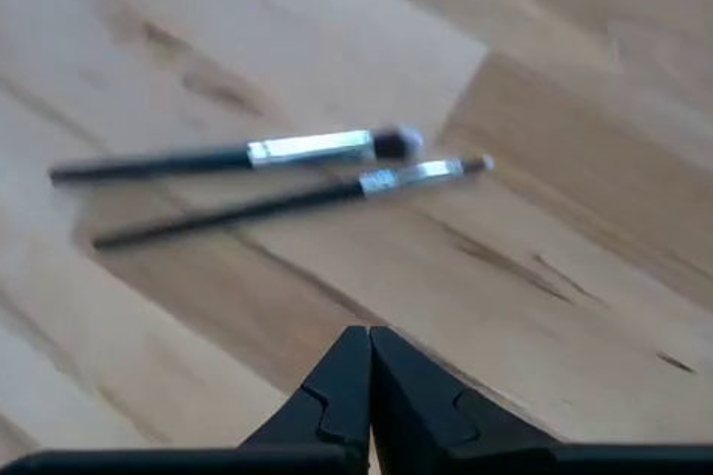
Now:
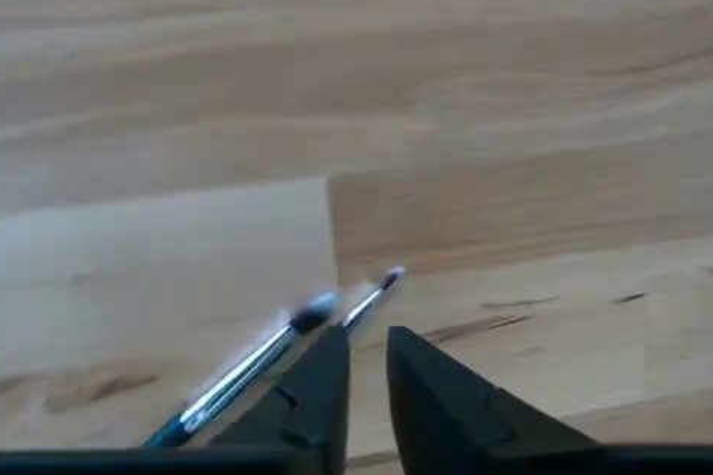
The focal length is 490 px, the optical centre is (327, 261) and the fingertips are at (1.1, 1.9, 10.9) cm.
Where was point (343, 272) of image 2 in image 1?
[444, 135]
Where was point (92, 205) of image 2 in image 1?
out of view
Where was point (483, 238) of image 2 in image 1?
[581, 195]
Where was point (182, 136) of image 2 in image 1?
out of view
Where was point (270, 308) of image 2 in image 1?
[366, 118]
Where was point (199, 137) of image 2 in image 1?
out of view
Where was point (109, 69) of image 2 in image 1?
out of view
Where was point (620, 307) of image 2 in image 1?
[659, 360]
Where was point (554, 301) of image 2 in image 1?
[600, 304]
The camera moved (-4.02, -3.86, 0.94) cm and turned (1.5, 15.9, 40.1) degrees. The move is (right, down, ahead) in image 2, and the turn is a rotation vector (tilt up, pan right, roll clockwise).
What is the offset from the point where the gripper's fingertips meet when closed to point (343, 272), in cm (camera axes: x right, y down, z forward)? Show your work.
In image 1: (444, 135)
Lens distortion: small
Without the rotation = (444, 135) rotated by (-1.5, -15.9, -40.1) degrees = (214, 148)
Parallax in x = 214 - 343 = -129 px
Pixels from centre = 214 - 327 = -113 px
Depth = (focal length · move right - pixels from centre · move ahead) / parallax = (490 · (-4.02) - (-113) · 0.94) / (-129) = (-1969.8 - (-106.22)) / (-129) = -1863.58 / (-129) = 14.4 cm
Right of the camera = (x - centre x) · depth / focal length = (343 - 327) · 14.4 / 490 = 0.5 cm
Down from the camera = (y - centre y) · depth / focal length = (272 - 261) · 14.4 / 490 = 0.3 cm
Offset = (right, down, depth) - fingertips = (0.5, 0.3, 14.4) - (1.1, 1.9, 10.9) = (-0.6, -1.6, 3.5) cm
Between the fingers? no
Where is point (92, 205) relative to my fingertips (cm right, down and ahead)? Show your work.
In image 1: out of view, so can't triangulate
Depth ≈ 13.0 cm
Right of the camera = (x - centre x) · depth / focal length = (92 - 327) · 13.0 / 490 = -6.2 cm
Down from the camera = (y - centre y) · depth / focal length = (205 - 261) · 13.0 / 490 = -1.5 cm
Offset = (right, down, depth) - fingertips = (-6.2, -1.5, 13.0) - (1.1, 1.9, 10.9) = (-7.3, -3.4, 2.1) cm
Between the fingers? no
